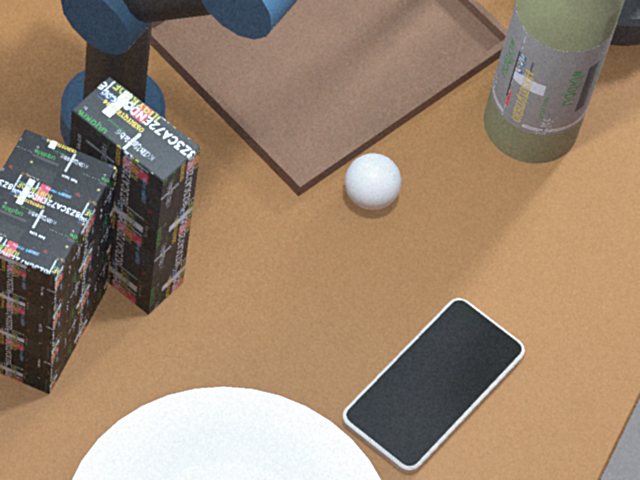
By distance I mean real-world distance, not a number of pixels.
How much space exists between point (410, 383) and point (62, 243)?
0.305 metres

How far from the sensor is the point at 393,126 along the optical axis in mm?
2085

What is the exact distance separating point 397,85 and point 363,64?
0.106 ft

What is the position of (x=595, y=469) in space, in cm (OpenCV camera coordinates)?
(20.1, 16.7, 195.6)

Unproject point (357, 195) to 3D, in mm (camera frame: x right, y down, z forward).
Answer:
(28, -34, 2026)

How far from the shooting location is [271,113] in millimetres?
2085

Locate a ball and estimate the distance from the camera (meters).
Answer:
(373, 181), 2.019 meters

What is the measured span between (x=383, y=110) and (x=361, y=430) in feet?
0.938

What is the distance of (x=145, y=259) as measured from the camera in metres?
1.924

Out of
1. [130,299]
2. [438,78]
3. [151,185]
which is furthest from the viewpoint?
[438,78]

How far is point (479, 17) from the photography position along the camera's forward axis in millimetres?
2152

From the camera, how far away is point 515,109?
6.702ft

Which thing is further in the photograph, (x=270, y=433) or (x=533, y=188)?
(x=533, y=188)

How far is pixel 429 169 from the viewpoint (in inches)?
81.80

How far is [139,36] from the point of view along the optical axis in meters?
1.911

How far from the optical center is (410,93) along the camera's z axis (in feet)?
6.921

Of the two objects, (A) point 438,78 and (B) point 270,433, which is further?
(A) point 438,78

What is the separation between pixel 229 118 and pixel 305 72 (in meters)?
0.079

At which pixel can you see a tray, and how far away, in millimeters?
(330, 74), 2111 millimeters
